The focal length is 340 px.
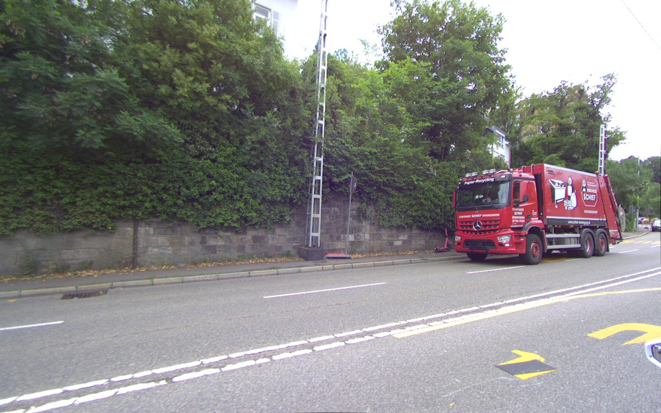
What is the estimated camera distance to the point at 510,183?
44.7 feet

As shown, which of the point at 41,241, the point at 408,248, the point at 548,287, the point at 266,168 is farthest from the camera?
the point at 408,248

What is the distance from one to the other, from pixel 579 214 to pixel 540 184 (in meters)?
2.89

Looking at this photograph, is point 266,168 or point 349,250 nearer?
point 266,168

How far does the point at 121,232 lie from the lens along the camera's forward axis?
9.33m

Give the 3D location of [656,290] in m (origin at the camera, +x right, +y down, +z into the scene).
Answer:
(6.69, 1.62, 7.02)

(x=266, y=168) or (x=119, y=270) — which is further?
(x=266, y=168)

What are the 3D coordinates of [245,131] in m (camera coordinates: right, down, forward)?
(-2.75, -2.32, 10.65)

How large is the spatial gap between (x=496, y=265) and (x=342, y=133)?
693 centimetres

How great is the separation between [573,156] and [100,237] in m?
58.8

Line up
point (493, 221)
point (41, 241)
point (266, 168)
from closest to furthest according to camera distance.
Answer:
point (41, 241) < point (266, 168) < point (493, 221)

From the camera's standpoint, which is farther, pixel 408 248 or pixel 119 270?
pixel 408 248

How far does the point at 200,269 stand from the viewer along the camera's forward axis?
937 cm

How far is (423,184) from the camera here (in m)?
14.8

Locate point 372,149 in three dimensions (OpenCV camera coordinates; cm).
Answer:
(153, -221, 1320)

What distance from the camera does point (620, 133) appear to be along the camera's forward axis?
4615 centimetres

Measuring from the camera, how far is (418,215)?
49.3 feet

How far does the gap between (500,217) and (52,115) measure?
13651 mm

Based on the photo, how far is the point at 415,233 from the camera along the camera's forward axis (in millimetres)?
15302

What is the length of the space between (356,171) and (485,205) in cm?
493

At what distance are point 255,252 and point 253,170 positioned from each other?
2.61m

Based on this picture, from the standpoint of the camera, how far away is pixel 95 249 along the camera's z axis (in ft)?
29.5

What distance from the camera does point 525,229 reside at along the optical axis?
1188 cm
